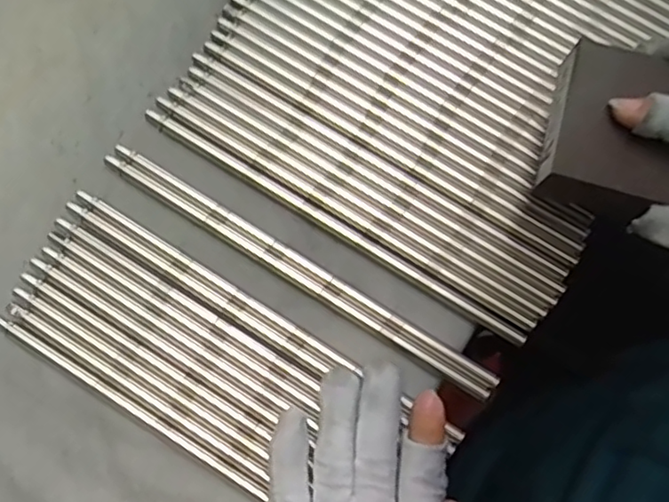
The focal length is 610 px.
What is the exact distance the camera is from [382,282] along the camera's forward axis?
12.34 inches

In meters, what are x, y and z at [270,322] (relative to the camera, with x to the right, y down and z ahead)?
(-0.032, 0.036, 0.301)

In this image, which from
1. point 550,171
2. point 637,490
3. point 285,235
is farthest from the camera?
point 285,235

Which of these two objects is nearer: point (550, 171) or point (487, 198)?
point (550, 171)

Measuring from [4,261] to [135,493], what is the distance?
13.3cm

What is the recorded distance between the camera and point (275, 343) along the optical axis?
0.299m

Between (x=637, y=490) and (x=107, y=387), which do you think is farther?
(x=107, y=387)

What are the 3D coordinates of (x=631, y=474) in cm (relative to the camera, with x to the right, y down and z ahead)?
(11.4, 8.6, 24.1)

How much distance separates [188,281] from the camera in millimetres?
303

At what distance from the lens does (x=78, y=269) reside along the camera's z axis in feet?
0.990

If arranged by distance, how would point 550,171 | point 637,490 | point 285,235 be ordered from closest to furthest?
point 637,490
point 550,171
point 285,235

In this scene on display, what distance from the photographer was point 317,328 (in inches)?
11.98

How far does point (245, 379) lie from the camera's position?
0.965 feet

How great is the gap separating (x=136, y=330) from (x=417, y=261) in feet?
0.474

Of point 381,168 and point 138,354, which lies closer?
point 138,354

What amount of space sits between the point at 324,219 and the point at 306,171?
27mm

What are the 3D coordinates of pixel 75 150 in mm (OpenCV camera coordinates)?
(-137, -53, 319)

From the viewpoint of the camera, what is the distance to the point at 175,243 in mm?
309

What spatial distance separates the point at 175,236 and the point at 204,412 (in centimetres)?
9.0

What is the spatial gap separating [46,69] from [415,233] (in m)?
0.218

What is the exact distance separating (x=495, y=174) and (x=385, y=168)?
5.8cm

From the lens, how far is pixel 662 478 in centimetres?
23.0

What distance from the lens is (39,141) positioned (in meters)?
0.319
